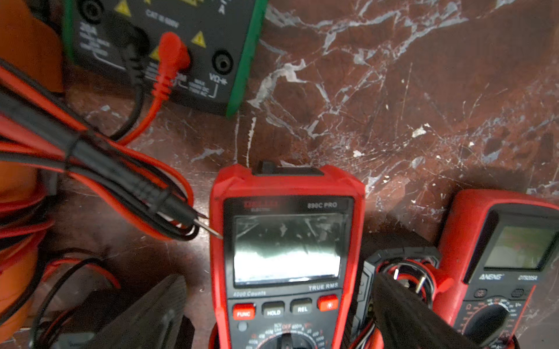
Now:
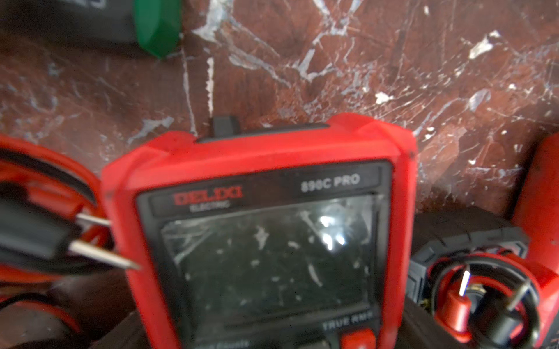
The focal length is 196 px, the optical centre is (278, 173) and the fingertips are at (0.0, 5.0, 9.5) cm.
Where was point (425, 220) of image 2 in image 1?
[379, 237]
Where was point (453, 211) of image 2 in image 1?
[399, 233]
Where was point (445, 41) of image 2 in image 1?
[397, 125]
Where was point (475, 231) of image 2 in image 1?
[407, 246]
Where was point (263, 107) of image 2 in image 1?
[281, 150]
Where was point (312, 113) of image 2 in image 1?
[312, 157]
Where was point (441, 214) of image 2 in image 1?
[390, 234]
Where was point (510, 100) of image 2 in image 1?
[437, 165]
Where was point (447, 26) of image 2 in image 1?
[399, 117]
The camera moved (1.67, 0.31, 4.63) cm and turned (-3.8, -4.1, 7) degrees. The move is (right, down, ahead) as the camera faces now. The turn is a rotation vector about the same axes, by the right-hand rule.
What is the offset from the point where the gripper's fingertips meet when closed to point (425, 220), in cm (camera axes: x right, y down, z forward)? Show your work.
In image 1: (379, 237)
Lens distortion: small
Without the rotation = (379, 237) rotated by (3.8, 4.1, -7) degrees = (402, 211)
Parallax in x = 402 - 425 = -23 px
Pixels from centre = 402 - 278 = 124 px
Depth = (focal length * move right - pixels from centre * move ahead) / parallax = (196 * 1.67 - 124 * 4.63) / (-23) = (327.32 - 574.12) / (-23) = -246.8 / (-23) = 10.7 cm
Right of the camera: about 8.1 cm
Down from the camera: about 2.4 cm
From the fingertips = (right, down, depth) - fingertips = (8.1, 2.4, 10.7) - (0.0, 5.0, 9.5) = (8.1, -2.6, 1.2) cm
Between the fingers? no
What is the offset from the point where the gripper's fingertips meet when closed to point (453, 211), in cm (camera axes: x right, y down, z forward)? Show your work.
In image 1: (399, 233)
Lens distortion: small
Without the rotation = (399, 233) rotated by (3.8, 4.1, -7) degrees = (423, 205)
Parallax in x = 423 - 453 = -30 px
Pixels from centre = 423 - 278 = 145 px
Depth = (focal length * move right - pixels from centre * move ahead) / parallax = (196 * 1.67 - 145 * 4.63) / (-30) = (327.32 - 671.35) / (-30) = -344.03 / (-30) = 11.5 cm
Right of the camera = (x - centre x) * depth / focal length = (453 - 278) * 11.5 / 196 = 10.3 cm
Down from the camera = (y - centre y) * depth / focal length = (211 - 173) * 11.5 / 196 = 2.2 cm
From the fingertips = (right, down, depth) - fingertips = (10.3, 2.2, 11.5) - (0.0, 5.0, 9.5) = (10.3, -2.8, 2.0) cm
Between the fingers? no
